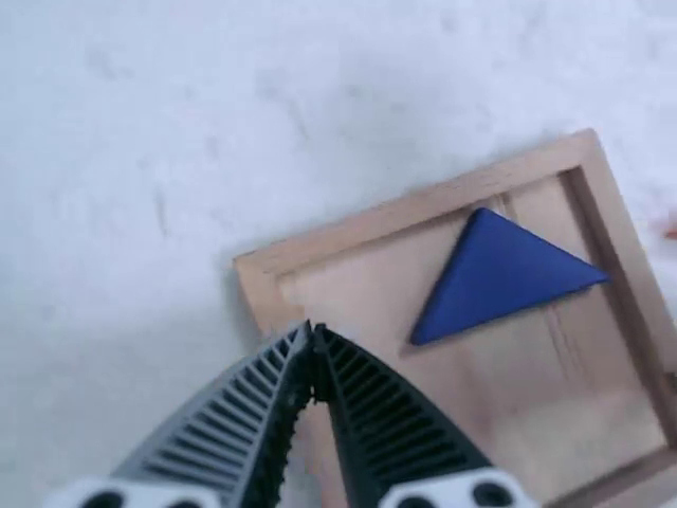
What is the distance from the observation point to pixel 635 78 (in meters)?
0.168

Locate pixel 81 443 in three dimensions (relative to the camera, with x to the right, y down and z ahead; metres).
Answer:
(-0.074, 0.054, 0.138)

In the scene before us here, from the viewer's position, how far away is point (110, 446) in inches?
5.46

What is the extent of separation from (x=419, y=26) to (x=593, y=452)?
0.148 metres

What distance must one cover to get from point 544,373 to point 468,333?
2.7 cm

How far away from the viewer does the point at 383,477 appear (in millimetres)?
81

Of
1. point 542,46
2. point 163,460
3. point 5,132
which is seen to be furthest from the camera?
point 542,46

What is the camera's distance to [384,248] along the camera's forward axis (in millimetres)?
150

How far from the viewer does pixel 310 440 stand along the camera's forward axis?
0.470ft

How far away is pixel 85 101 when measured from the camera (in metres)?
0.147

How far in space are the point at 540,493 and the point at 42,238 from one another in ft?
0.552

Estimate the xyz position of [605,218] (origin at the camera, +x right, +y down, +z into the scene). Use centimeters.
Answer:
(8.6, -1.2, 15.5)

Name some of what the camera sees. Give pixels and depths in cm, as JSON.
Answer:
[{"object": "blue triangle", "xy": [497, 275], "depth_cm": 15.0}, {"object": "tray", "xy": [424, 201], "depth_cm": 15.0}]

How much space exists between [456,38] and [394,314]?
0.095 meters

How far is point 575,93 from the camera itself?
0.540ft

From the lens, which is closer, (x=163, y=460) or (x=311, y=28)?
(x=163, y=460)

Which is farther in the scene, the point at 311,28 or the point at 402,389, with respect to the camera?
the point at 311,28

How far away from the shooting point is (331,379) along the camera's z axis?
106 mm
